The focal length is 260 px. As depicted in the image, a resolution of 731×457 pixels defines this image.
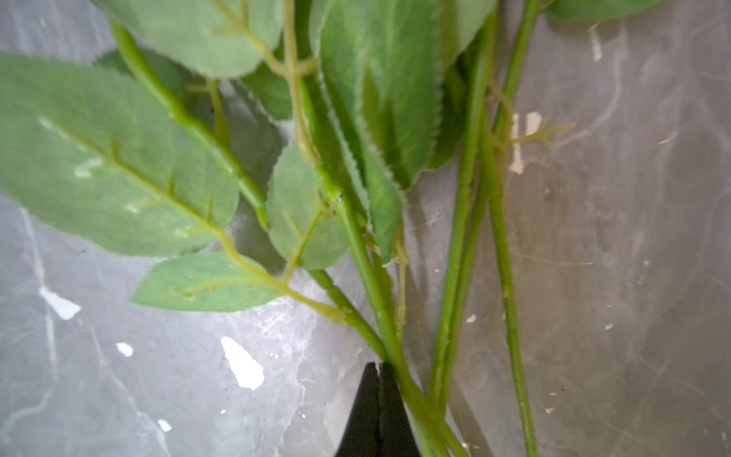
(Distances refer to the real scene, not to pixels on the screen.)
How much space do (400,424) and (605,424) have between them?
0.161m

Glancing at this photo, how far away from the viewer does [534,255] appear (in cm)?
12.0

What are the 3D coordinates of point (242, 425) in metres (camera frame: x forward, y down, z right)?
(0.117, 0.083, -0.060)

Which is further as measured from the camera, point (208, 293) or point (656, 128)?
point (656, 128)

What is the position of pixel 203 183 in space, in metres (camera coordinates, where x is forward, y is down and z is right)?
(0.084, -0.014, -0.056)

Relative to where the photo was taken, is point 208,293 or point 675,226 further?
point 675,226

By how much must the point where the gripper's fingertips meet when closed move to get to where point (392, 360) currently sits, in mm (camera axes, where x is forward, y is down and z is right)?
(8, -2, 7)

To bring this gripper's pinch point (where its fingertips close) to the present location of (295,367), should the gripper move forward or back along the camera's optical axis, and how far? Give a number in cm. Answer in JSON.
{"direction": "forward", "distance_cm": 2.0}

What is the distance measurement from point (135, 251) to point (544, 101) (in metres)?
0.165

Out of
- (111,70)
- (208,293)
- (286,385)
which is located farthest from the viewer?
(286,385)

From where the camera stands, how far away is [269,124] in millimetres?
90

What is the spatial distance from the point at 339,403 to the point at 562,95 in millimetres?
162

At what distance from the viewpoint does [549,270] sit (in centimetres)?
12.3

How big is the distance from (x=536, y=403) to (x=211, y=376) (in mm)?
162

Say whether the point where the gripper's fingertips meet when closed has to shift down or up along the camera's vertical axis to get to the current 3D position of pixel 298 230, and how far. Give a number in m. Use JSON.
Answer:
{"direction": "up", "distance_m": 0.050}

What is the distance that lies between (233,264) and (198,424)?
7.5cm

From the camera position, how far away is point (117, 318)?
0.330 ft

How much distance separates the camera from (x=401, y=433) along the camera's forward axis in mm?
63

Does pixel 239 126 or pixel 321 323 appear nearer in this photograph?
pixel 239 126

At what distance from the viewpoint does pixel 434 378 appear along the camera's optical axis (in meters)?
0.122

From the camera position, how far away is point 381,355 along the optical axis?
110mm

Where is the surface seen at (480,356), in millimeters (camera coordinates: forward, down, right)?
(127, 58, 53)

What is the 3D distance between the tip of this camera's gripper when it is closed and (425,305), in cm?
3.7

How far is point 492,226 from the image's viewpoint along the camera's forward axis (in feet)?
0.377

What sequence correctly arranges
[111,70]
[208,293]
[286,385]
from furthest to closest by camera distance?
[286,385], [208,293], [111,70]

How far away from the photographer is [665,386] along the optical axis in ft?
0.484

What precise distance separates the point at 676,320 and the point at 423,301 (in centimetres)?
14.5
